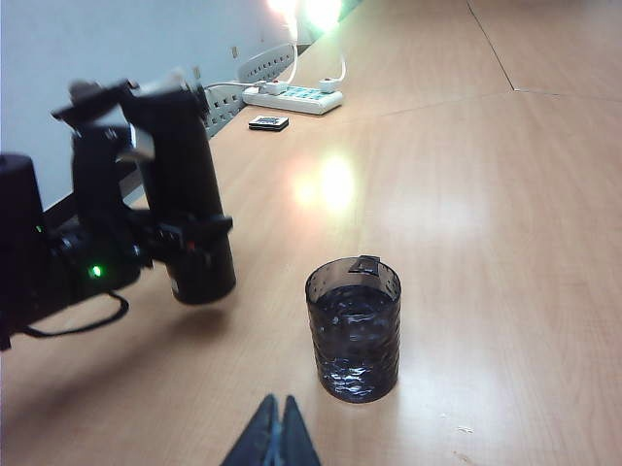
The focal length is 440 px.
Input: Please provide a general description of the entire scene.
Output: A dark, translucent cup stands on a glossy light-wood table, with a black mechanical device and a tall black cylinder to its left. A white power strip with plugs in it and a small dark flat object lie farther back near the table's edge. Bright reflections appear on the tabletop, and a pale wall is visible behind the table.
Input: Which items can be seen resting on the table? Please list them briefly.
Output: Translucent dark cup, black cylinder, white power strip, small dark flat object
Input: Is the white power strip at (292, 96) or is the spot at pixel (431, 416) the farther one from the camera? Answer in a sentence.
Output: That's the white power strip at (292, 96).
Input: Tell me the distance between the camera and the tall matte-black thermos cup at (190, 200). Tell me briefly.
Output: 400 millimeters from the camera.
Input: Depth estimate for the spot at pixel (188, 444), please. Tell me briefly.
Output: 355 millimeters, roughly.
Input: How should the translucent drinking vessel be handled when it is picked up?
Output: Grip its sides gently and keep it upright.
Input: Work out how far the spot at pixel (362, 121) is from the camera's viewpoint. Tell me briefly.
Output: Maybe 1016 millimeters.
